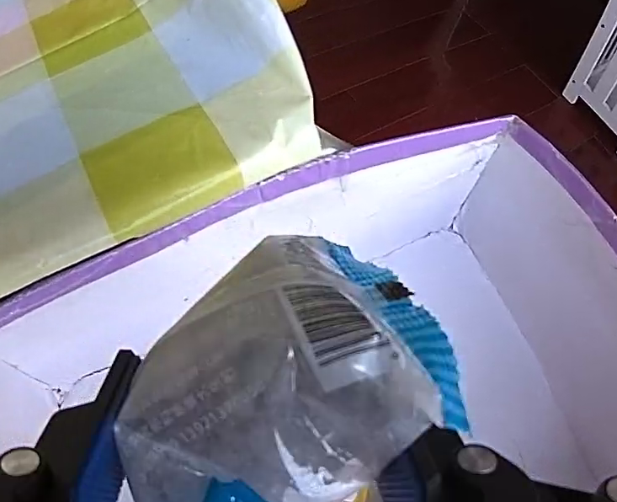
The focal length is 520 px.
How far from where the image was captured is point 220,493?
8.5cm

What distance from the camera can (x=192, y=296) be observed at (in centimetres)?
27.2

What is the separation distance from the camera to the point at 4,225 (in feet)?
0.597

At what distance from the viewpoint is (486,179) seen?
0.296 metres

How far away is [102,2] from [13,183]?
0.117m

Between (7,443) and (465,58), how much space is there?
1179 mm

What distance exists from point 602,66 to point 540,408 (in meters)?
0.952

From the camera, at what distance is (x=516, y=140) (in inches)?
10.16

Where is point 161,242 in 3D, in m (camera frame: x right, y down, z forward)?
(-0.063, -0.003, 0.215)

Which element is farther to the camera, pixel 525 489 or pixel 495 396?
pixel 495 396

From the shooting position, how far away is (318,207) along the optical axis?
0.845ft

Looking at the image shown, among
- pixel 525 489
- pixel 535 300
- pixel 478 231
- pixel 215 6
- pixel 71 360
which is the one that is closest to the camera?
pixel 525 489

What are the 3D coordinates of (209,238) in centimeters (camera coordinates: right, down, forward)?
(-4.5, -0.6, 23.3)

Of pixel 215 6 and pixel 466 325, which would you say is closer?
pixel 215 6

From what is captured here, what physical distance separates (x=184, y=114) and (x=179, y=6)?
0.065 metres

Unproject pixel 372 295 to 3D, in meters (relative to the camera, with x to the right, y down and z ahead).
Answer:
(0.014, 0.009, 0.109)

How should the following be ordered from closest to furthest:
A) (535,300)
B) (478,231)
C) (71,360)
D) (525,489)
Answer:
(525,489) < (71,360) < (535,300) < (478,231)

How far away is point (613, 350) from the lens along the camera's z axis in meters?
0.252

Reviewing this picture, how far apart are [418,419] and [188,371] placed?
4.3cm

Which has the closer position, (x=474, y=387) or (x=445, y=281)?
(x=474, y=387)

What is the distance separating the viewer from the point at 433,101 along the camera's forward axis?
1047 mm

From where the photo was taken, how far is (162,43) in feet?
0.746
